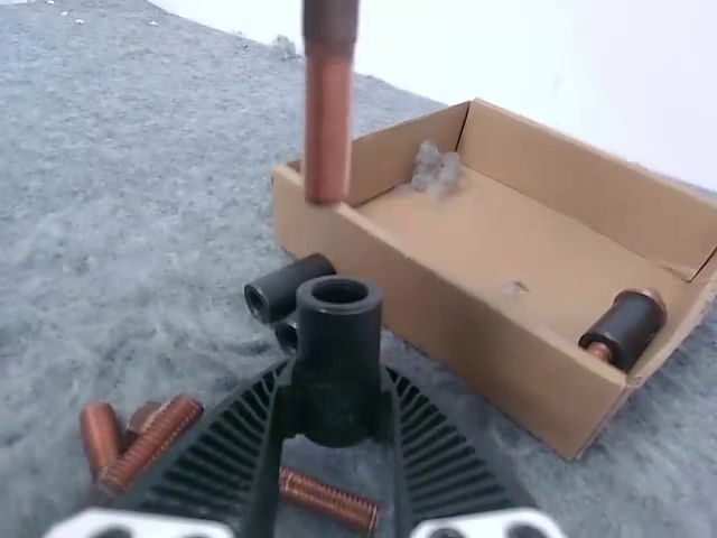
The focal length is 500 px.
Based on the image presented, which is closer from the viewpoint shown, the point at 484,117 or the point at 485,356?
the point at 485,356

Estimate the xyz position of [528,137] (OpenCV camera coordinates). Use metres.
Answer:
(0.089, -0.074, 0.284)

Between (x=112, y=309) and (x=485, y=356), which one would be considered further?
(x=112, y=309)

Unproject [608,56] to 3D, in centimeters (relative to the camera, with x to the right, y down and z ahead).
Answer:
(16.5, -14.7, 34.9)

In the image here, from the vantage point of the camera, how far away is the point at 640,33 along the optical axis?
332 millimetres

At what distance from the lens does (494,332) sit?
6.43 inches

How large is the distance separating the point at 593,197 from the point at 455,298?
5.85 inches

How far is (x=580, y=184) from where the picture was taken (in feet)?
0.90

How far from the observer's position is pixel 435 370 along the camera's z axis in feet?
0.62

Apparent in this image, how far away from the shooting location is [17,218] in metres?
0.23

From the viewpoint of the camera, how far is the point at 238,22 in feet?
1.67

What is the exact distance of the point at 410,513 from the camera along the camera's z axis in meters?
0.08

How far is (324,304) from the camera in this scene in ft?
0.37

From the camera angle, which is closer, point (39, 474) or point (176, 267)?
point (39, 474)

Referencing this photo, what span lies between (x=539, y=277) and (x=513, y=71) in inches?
8.53

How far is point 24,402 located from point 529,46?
0.38 m

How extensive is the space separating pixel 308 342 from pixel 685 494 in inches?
5.36
